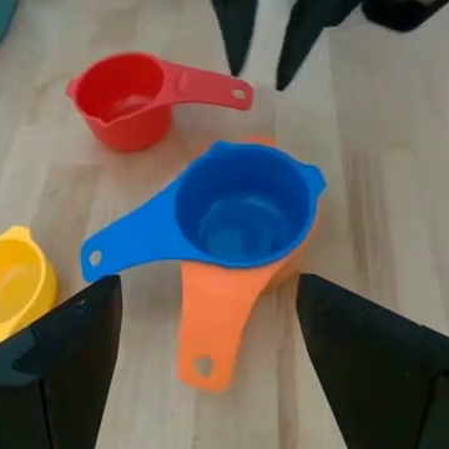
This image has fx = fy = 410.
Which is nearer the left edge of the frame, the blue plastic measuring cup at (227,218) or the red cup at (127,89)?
The red cup.
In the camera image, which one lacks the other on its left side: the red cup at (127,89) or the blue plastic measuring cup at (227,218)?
The red cup.
